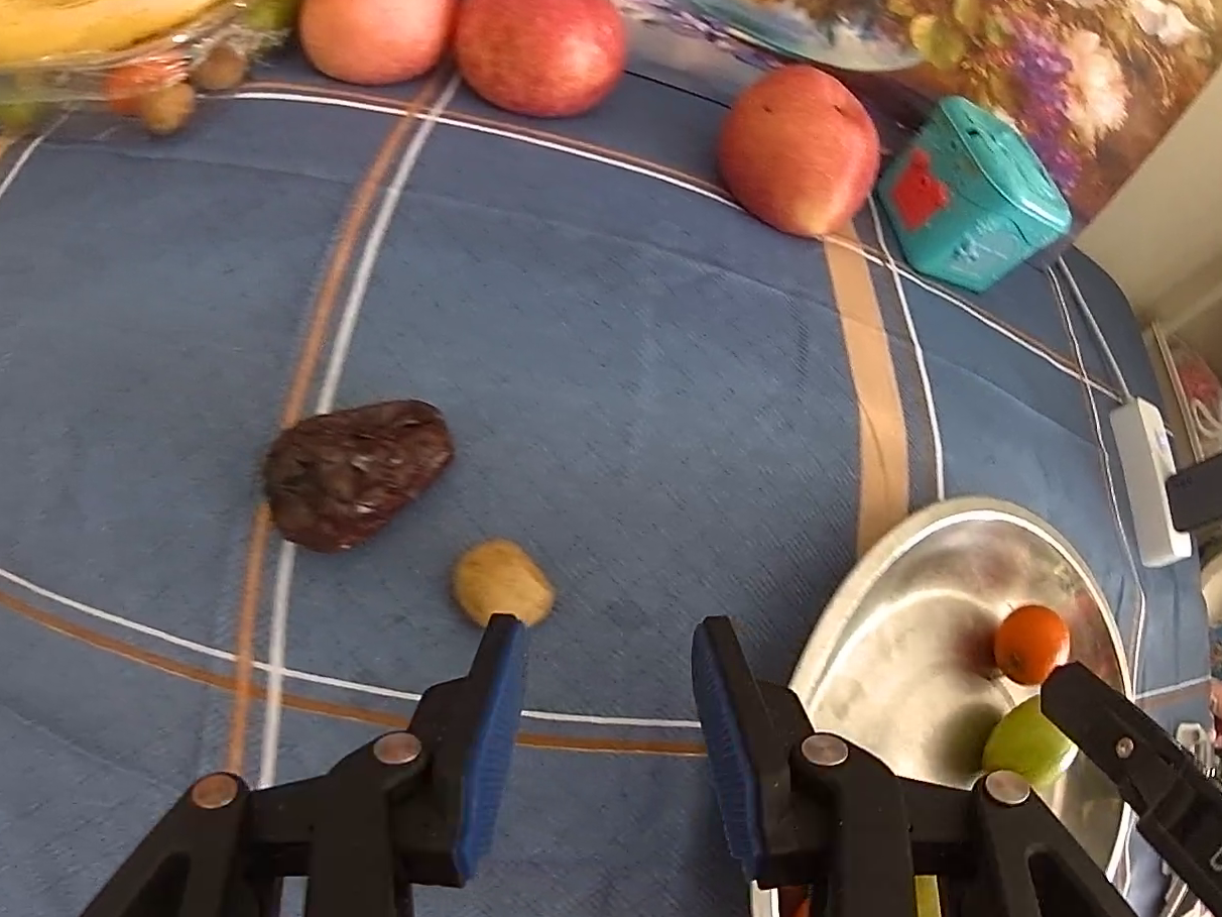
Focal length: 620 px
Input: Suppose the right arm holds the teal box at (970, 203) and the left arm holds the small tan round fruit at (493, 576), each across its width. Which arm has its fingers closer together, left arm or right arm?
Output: left arm
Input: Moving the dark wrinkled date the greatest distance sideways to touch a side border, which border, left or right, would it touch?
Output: right
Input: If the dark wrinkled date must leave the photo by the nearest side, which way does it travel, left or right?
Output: left
